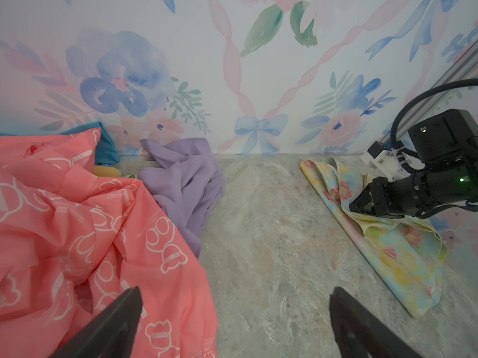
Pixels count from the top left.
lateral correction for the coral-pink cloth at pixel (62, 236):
left
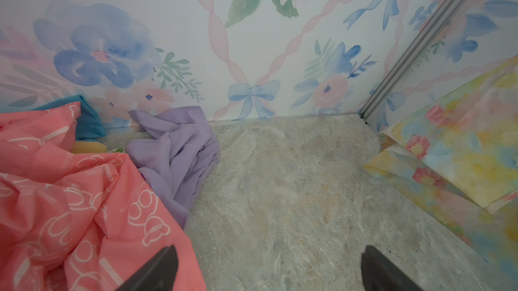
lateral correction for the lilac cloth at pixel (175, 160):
left
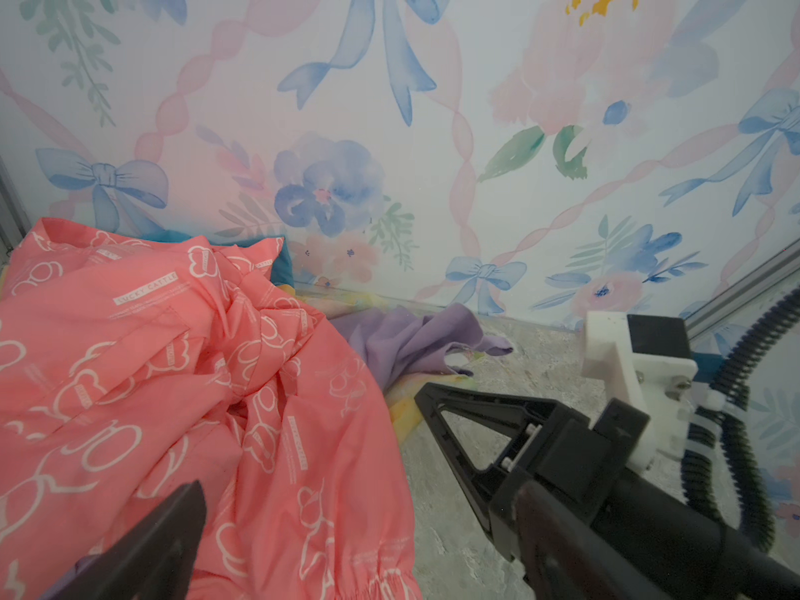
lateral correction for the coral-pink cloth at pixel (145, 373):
left
